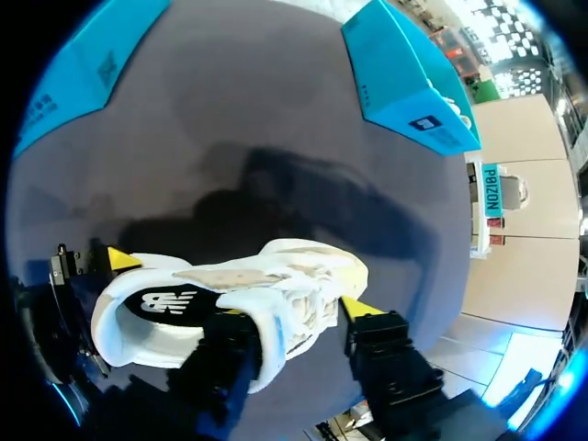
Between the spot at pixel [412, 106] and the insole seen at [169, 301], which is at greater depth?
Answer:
The spot at pixel [412, 106] sits farther back.
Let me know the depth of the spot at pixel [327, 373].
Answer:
That's 10.6 in.
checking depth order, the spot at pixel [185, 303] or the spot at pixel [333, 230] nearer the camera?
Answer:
The spot at pixel [185, 303] is in front.
